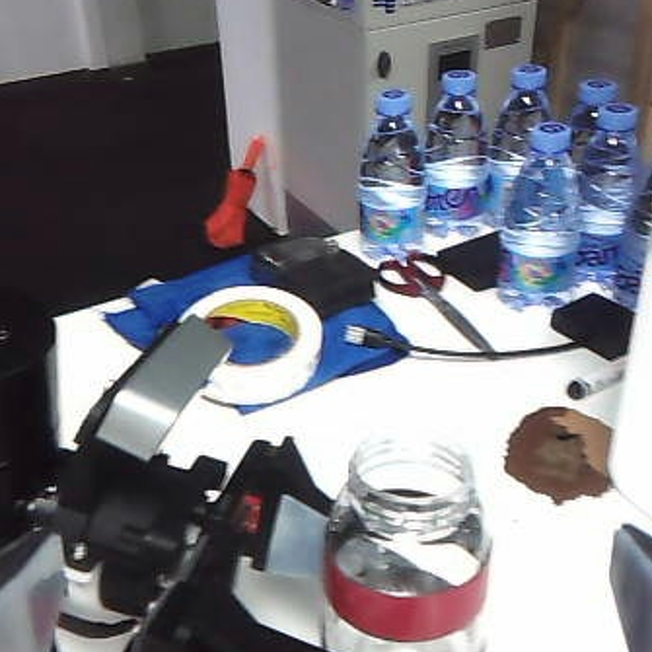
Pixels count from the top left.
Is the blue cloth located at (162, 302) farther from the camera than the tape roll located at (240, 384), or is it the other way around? blue cloth
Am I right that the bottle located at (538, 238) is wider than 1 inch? Yes
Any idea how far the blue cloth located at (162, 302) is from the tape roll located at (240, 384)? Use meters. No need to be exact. 0.18
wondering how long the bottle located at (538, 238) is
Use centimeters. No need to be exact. 17
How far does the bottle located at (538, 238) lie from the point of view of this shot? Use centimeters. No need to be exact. 79
